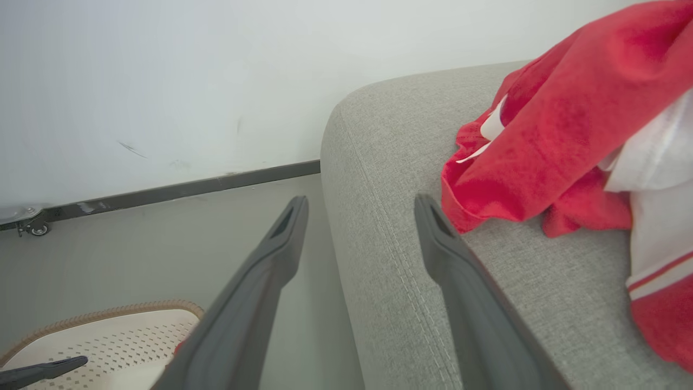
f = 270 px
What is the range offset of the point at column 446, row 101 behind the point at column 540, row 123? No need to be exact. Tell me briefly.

Depth-wise, the point at column 446, row 101 exceeds the point at column 540, row 123 by 6 in.

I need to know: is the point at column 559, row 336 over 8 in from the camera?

No

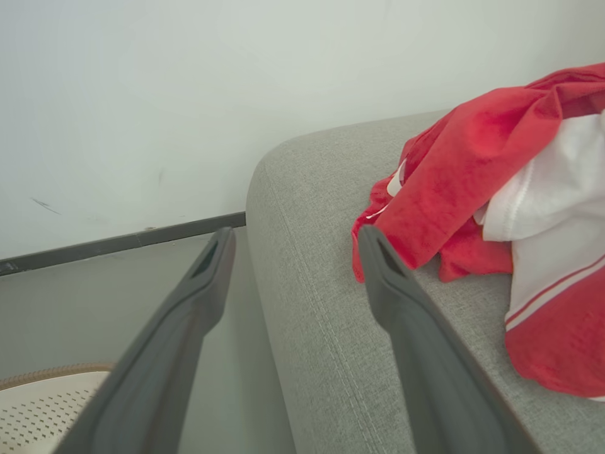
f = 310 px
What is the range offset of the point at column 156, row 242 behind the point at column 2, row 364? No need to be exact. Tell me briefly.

Depth-wise, the point at column 156, row 242 exceeds the point at column 2, row 364 by 10 in.

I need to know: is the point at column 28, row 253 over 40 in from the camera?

No

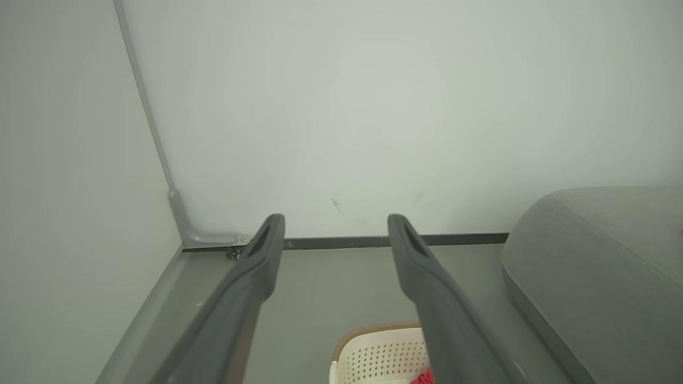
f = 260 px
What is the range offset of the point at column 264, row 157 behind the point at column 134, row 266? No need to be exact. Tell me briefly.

Depth-wise, the point at column 264, row 157 exceeds the point at column 134, row 266 by 6 in.

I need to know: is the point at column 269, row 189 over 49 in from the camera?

No

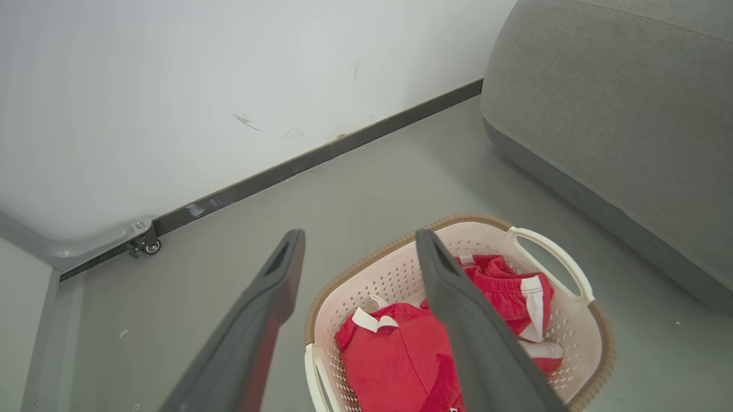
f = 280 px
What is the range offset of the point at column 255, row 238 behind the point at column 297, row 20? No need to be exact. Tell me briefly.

Depth-wise, the point at column 255, row 238 exceeds the point at column 297, row 20 by 4 in.

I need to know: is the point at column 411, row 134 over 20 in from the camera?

Yes

